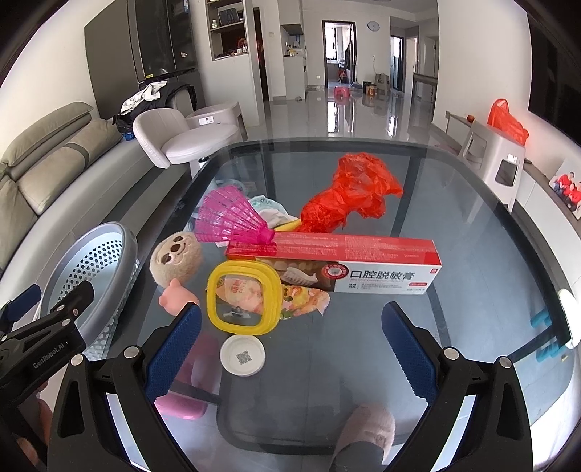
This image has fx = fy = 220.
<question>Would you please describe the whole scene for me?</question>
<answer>A dark, shiny table in a bright indoor room holds a cluster of small items, including a long box, crumpled packaging and a few round objects. Black gripper parts reach in from the lower left and lower right. Behind the table are a sofa, a pale chair and a hallway leading to further rooms.</answer>
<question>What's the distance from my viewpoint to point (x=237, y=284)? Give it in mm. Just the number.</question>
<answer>216</answer>
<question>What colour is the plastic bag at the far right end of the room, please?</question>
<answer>Orange-red</answer>
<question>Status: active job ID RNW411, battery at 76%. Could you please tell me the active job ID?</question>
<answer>RNW411</answer>
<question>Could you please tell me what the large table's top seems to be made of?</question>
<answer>The tabletop seems to be made of dark, glossy glass.</answer>
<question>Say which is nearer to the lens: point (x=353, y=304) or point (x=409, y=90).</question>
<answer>point (x=353, y=304)</answer>
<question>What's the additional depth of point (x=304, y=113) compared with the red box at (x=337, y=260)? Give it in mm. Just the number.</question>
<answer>2460</answer>
